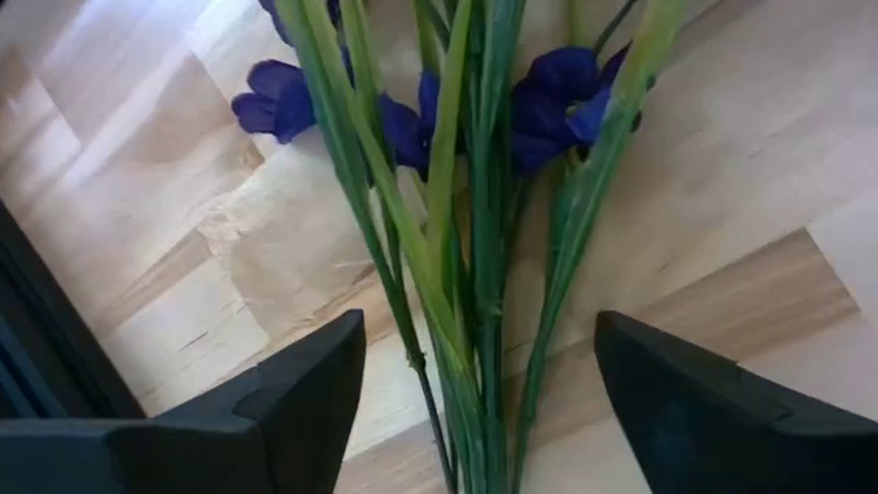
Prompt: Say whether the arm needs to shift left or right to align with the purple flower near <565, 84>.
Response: right

